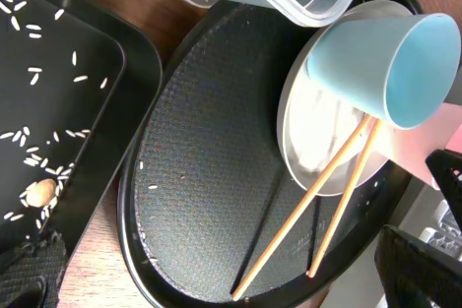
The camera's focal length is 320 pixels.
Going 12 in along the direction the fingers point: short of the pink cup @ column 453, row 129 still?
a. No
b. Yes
a. No
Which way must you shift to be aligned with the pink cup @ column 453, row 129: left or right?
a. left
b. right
b. right
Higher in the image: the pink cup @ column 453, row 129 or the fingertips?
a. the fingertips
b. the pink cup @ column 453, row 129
b. the pink cup @ column 453, row 129
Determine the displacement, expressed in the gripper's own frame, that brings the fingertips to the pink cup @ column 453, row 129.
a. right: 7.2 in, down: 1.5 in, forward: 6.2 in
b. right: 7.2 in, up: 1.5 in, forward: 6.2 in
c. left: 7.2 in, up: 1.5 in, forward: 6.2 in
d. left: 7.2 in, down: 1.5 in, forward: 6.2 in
a. right: 7.2 in, down: 1.5 in, forward: 6.2 in
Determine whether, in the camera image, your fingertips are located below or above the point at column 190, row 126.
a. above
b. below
b. below
